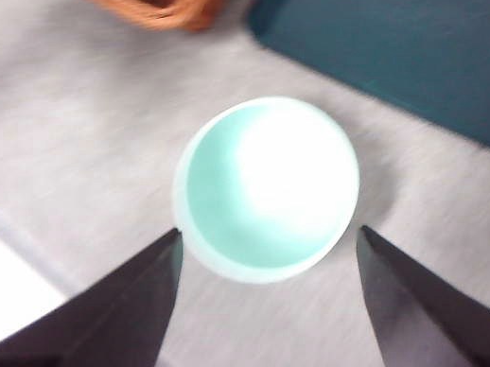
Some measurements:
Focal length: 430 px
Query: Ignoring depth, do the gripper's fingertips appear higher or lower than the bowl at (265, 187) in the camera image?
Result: lower
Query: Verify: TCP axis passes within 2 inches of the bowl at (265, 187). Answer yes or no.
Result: no
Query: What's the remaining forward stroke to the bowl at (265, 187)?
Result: 7.2 inches
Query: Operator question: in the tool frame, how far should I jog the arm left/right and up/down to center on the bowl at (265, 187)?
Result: 0.1 inches to the left, then 3.1 inches down
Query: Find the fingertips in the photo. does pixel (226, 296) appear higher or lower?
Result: lower
